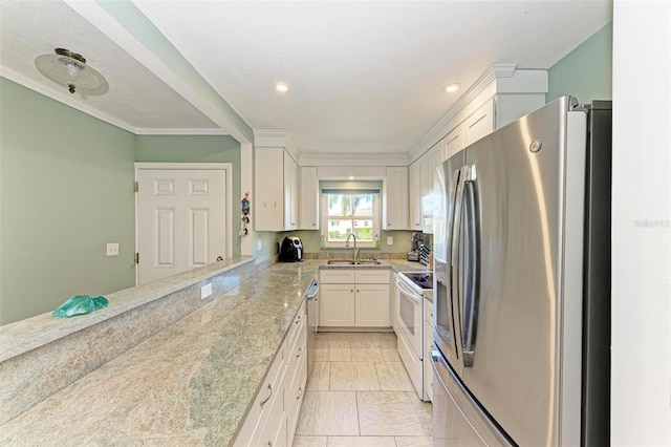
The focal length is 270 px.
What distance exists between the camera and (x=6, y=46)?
151cm

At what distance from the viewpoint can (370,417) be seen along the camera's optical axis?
2.00m

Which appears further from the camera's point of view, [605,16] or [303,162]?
[303,162]

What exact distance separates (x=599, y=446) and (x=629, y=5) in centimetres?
109

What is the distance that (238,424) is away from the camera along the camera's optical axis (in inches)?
28.5

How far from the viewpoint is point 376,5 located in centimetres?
118

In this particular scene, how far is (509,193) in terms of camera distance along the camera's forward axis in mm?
895

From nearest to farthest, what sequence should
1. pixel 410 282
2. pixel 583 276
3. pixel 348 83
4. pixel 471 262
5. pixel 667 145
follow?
pixel 667 145 → pixel 583 276 → pixel 471 262 → pixel 348 83 → pixel 410 282

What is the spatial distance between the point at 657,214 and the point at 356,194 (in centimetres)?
370

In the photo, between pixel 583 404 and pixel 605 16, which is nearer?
pixel 583 404

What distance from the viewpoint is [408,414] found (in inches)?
79.5

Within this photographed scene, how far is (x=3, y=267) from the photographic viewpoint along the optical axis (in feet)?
5.87

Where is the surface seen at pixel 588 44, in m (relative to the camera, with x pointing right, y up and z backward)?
(1.29, 0.91, -1.40)

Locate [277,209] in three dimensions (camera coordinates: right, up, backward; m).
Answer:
(-0.62, 0.15, -2.91)

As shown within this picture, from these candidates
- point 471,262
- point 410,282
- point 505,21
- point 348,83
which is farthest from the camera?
point 410,282

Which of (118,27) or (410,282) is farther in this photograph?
(410,282)

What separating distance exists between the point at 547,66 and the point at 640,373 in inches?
69.4

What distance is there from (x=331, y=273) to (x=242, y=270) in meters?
1.34

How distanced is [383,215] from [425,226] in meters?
1.09

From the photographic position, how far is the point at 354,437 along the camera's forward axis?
182cm

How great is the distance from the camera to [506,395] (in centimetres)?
90

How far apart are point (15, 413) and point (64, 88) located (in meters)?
2.33

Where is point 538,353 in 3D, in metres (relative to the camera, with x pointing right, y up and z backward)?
(0.59, -0.37, -0.79)
